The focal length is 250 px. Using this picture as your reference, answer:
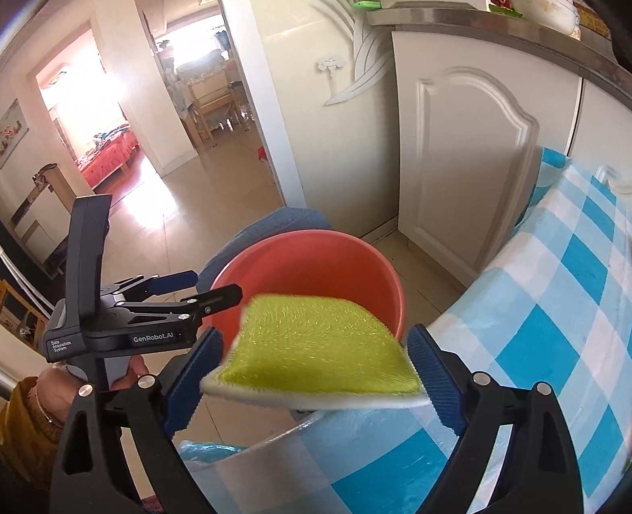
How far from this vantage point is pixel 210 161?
74.01 inches

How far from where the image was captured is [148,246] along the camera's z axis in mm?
1320

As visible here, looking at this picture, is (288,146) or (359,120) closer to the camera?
(288,146)

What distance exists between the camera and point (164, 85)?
1460 mm

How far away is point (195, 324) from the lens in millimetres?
136

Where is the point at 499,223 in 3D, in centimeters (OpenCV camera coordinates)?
(39.4, -7.4, 42.5)

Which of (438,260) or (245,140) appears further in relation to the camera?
(245,140)

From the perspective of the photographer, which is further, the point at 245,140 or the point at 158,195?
the point at 245,140

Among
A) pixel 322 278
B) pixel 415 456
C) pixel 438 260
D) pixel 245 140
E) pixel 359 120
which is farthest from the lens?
pixel 245 140

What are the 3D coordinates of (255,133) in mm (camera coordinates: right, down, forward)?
(-564, -1148, 2048)

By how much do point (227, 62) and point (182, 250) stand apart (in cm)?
170.9

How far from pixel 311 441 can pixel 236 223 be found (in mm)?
1242

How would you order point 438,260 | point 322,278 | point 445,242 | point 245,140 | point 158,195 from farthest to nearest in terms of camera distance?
1. point 245,140
2. point 158,195
3. point 438,260
4. point 445,242
5. point 322,278

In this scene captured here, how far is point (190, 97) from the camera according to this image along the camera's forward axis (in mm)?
1662

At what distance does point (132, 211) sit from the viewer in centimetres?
173.4

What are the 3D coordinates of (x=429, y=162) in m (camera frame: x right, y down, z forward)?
(0.274, -0.228, 0.525)

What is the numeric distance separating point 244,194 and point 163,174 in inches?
52.06

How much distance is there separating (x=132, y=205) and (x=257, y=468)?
2490mm

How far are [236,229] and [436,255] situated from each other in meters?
0.929

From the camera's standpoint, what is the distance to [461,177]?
1.510 ft

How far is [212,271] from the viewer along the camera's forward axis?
36.7 cm

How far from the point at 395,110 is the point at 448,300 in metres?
0.600

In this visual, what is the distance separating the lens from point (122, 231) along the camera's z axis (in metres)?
1.559
